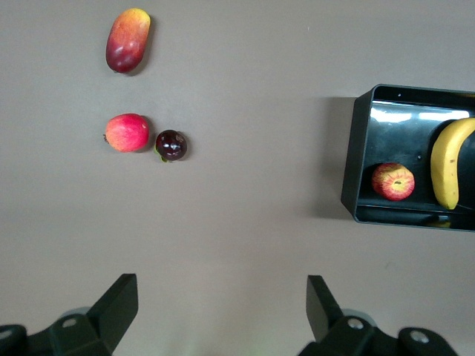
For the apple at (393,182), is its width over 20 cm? No
